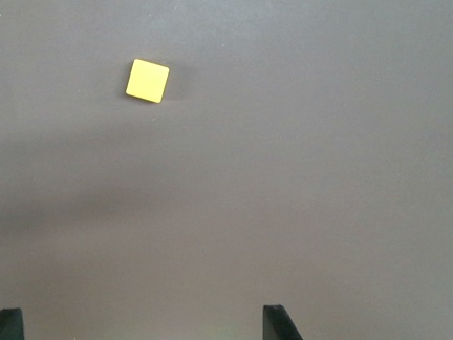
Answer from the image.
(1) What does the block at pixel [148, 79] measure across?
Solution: 5.1 cm.
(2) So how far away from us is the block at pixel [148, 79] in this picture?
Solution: 58.0 cm.
